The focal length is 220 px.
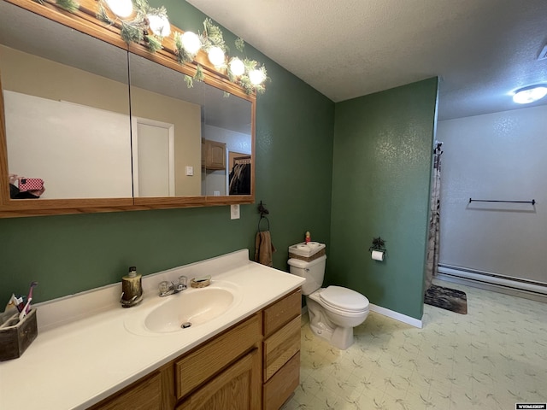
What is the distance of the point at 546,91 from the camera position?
7.00ft

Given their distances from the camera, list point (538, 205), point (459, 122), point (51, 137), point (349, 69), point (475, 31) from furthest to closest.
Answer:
point (459, 122) → point (538, 205) → point (349, 69) → point (475, 31) → point (51, 137)

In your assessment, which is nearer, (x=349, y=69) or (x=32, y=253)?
(x=32, y=253)

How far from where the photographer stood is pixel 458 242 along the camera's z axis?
130 inches

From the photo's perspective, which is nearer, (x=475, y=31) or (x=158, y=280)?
(x=158, y=280)

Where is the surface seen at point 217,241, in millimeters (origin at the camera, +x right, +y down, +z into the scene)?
(-384, 249, 1508)

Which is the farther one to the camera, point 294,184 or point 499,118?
point 499,118

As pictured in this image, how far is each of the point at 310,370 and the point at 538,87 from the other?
334cm

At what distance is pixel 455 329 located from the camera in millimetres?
2174

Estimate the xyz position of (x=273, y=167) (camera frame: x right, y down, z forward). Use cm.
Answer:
(0, -32, 190)

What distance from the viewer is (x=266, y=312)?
1.12m

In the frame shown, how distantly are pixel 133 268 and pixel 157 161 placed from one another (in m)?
0.54

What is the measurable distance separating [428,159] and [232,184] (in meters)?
1.85

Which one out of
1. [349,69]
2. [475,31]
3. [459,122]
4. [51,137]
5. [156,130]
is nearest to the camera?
[51,137]

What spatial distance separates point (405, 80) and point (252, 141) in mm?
1658

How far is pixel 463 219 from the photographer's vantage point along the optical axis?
3.25 m

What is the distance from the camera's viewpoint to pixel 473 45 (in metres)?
1.57

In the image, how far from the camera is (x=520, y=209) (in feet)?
9.34

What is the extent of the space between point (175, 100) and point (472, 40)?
201cm

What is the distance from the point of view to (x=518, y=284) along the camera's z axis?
111 inches

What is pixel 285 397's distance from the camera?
1330 millimetres

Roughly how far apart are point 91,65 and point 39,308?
101 cm

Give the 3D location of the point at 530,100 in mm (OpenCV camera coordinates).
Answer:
(2669, -1088, 2285)
